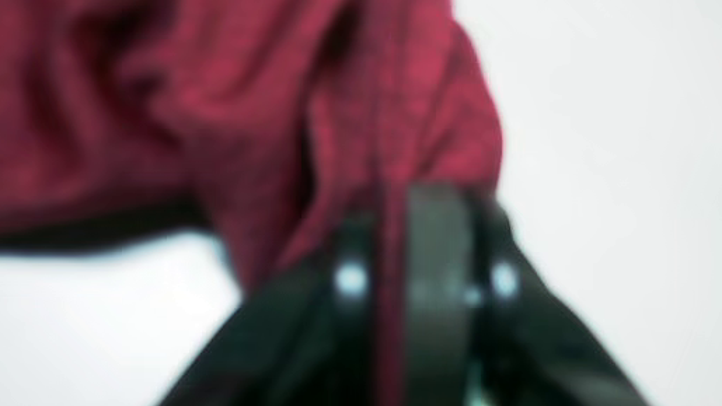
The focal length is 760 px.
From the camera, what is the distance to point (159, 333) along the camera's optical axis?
0.382 feet

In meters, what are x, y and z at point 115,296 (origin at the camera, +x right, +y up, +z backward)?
(-0.037, -0.015, -0.118)

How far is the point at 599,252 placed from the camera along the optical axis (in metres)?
0.13

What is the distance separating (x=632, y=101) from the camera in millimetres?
135

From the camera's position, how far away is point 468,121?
12.0cm

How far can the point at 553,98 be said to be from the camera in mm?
134

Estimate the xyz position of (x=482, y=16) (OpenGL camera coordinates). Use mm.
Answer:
(22, 33, -138)

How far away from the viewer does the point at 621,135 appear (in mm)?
133

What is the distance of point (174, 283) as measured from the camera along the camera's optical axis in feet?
0.39

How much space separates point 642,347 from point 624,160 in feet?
0.11

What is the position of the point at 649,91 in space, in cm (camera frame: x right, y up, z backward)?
(5.2, 2.0, -13.6)

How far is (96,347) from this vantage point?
11.5cm

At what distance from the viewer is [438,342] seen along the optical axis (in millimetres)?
92
